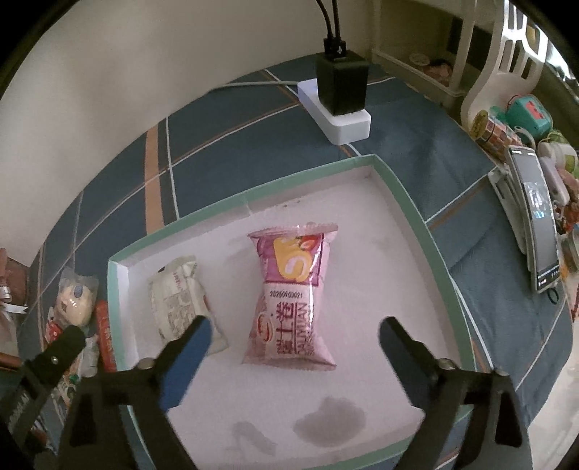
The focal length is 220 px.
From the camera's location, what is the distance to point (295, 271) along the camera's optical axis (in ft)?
0.456

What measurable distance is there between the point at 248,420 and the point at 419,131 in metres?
0.362

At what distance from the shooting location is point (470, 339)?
0.385ft

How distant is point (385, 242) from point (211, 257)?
0.155 meters

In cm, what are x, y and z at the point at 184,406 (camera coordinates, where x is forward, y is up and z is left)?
(15.3, -14.3, 10.1)

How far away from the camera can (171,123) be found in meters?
0.293

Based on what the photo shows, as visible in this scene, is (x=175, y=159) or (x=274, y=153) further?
(x=175, y=159)

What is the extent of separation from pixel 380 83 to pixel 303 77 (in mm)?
128

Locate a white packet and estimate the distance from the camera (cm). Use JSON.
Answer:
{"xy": [181, 293], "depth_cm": 16.7}

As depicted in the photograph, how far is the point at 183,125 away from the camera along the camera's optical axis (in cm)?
28.2

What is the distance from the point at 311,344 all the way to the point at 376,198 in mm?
139

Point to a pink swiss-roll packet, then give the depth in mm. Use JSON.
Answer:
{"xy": [293, 297], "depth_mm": 134}

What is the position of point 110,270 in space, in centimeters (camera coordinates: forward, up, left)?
(17.8, -1.8, 19.6)

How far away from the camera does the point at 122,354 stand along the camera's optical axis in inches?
6.07

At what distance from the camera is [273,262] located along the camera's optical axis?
142 millimetres

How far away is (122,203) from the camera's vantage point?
0.809ft

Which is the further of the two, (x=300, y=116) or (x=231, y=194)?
(x=300, y=116)

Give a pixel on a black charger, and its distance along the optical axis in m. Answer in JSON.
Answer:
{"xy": [340, 109], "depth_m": 0.190}

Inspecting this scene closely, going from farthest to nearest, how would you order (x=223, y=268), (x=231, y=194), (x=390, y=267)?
(x=231, y=194), (x=223, y=268), (x=390, y=267)

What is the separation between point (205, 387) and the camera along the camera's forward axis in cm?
15.8

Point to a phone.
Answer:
[539,221]
